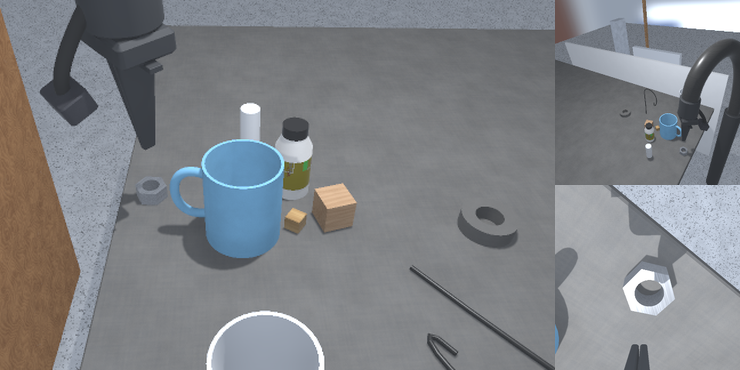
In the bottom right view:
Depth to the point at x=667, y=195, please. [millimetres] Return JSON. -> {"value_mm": 825}
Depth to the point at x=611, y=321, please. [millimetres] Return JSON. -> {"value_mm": 172}
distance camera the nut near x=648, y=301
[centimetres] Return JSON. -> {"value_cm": 15.5}
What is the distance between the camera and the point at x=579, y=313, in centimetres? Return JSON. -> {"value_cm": 16.8}
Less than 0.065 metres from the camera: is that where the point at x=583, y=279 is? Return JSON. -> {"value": false}
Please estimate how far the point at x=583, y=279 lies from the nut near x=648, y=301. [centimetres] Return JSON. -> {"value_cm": 5.1}
